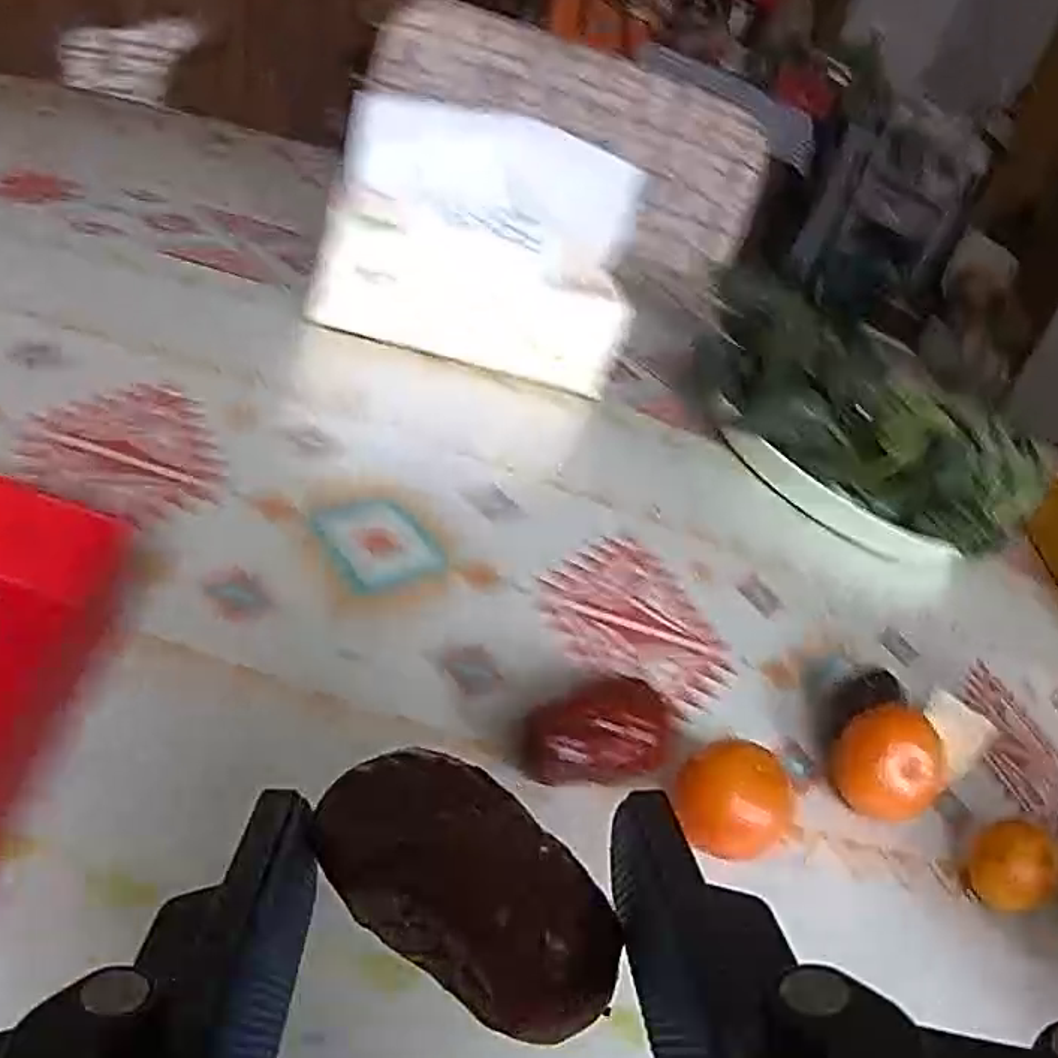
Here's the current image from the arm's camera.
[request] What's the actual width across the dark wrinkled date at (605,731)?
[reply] 3 cm
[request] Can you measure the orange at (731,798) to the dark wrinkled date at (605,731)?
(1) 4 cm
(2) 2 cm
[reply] 1
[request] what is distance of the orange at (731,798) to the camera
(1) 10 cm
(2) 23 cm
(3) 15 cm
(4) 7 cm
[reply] 2
